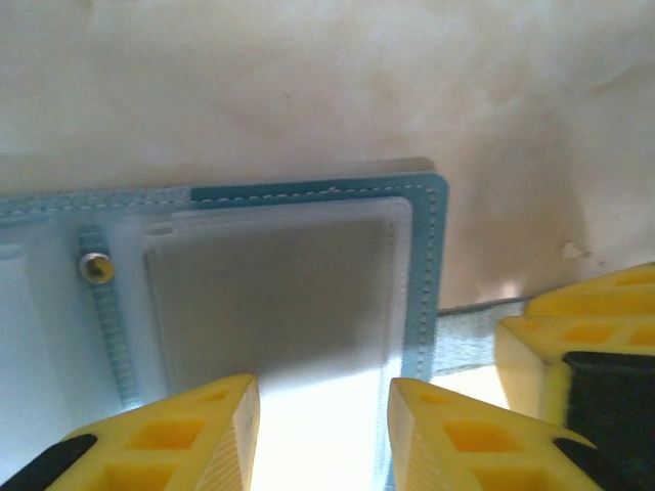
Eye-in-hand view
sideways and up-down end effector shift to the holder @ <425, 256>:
26 millimetres to the right and 25 millimetres up
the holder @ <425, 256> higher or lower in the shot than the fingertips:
higher
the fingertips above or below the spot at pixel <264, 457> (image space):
above
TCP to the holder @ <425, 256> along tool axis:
22 millimetres
